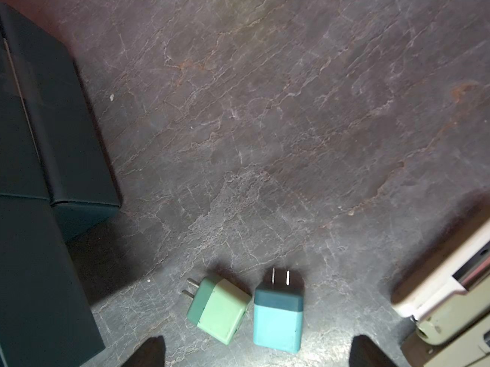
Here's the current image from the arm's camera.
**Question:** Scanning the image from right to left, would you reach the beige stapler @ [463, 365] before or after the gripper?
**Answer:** before

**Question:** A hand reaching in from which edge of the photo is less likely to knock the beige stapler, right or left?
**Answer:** left

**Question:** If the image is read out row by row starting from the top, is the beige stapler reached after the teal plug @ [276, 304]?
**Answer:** yes

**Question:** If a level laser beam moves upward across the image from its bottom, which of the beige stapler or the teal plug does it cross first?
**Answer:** the beige stapler

